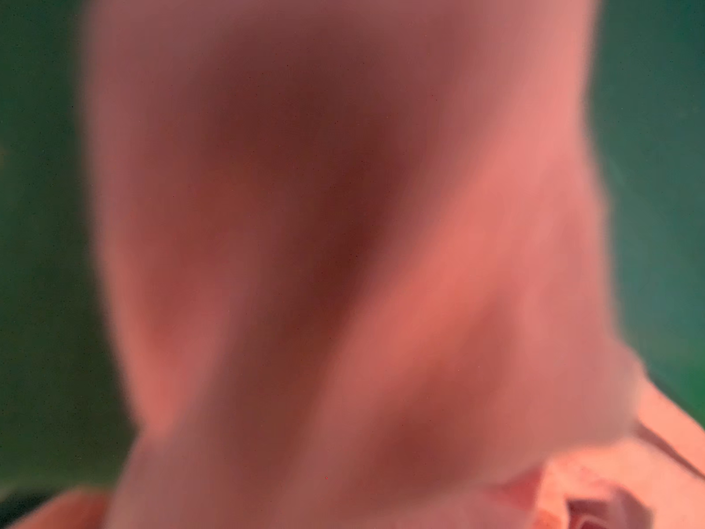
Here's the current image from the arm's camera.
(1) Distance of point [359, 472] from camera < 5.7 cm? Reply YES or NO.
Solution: NO
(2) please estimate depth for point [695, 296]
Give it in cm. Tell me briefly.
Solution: About 14.5 cm from the camera.
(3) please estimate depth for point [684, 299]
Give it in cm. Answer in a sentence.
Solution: I'd say 14.2 cm.
